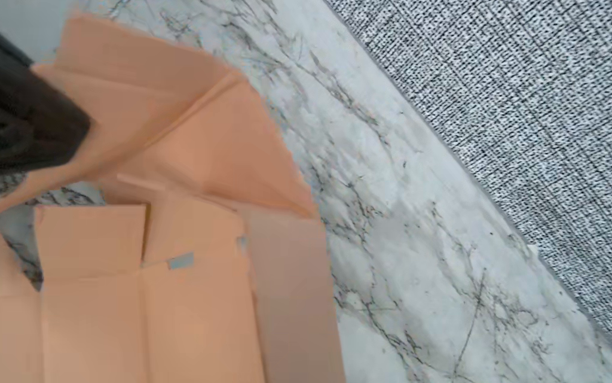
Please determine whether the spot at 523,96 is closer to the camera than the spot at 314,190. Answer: no
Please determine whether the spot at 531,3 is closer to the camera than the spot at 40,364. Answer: no
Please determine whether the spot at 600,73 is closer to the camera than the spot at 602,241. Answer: yes
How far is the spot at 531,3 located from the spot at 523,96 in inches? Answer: 2.8in
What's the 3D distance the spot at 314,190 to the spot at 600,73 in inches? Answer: 10.1in
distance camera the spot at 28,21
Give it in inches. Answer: 9.5in
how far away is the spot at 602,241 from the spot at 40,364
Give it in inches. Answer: 18.0in
